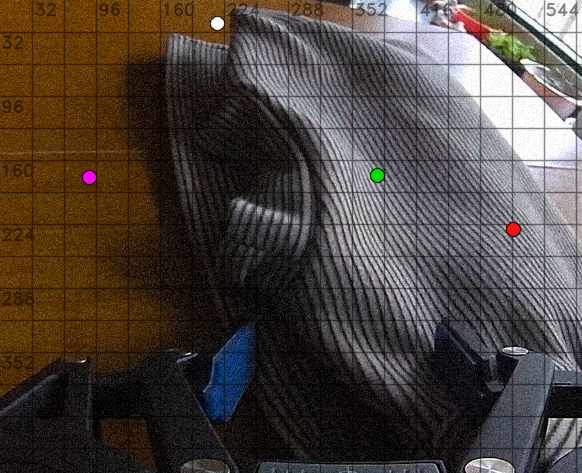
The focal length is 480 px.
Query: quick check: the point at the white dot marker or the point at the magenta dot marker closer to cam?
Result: the point at the magenta dot marker
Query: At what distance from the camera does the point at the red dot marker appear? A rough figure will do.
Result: 0.20 metres
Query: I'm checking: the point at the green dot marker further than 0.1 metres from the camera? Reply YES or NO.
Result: YES
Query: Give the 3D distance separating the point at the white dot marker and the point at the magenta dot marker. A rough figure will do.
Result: 0.21 metres
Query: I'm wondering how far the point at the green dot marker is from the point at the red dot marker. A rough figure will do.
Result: 0.07 metres
